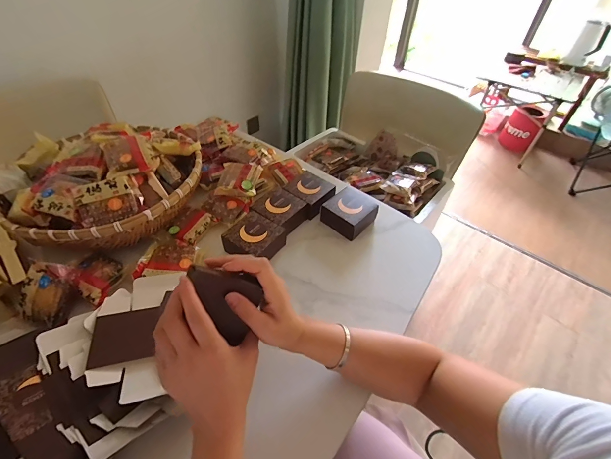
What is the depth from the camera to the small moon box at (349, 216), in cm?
66.5
